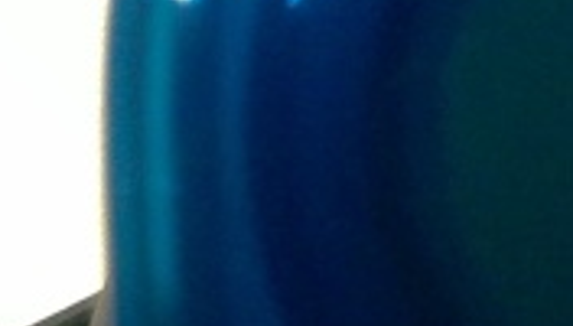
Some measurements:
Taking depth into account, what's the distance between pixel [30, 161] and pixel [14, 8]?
52 millimeters.

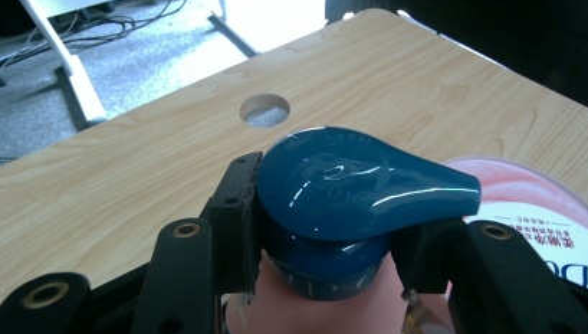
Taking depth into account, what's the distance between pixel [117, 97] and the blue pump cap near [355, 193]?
1403 millimeters.

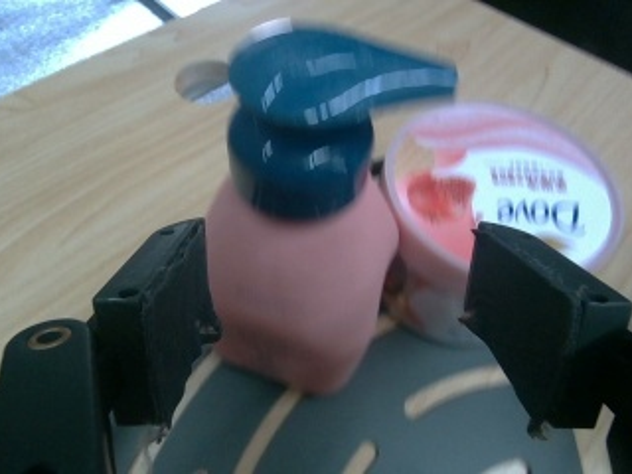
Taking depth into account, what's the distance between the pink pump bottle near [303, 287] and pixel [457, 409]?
113 millimeters.

